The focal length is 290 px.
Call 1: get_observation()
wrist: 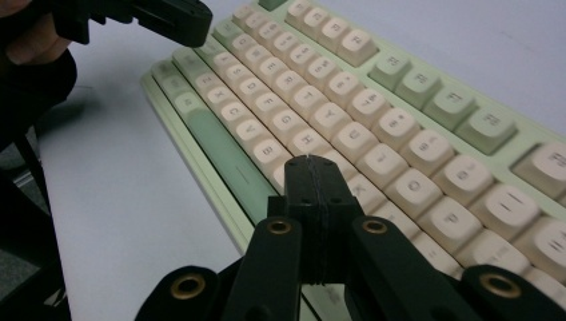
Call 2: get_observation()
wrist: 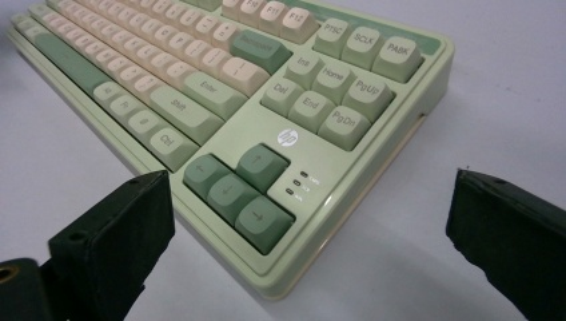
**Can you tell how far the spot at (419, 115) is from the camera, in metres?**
About 0.151 metres.

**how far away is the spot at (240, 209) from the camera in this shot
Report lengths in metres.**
About 0.119 metres.

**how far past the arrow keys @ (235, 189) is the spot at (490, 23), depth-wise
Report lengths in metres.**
About 0.069 metres.

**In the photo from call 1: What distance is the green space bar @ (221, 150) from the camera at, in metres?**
About 0.162 metres.

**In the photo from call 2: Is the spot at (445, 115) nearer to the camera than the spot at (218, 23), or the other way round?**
The spot at (445, 115).

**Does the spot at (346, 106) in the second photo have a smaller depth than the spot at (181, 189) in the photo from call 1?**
Yes.

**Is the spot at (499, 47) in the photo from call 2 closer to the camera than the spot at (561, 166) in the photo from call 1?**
No.

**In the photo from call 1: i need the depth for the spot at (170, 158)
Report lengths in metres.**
About 0.202 metres.

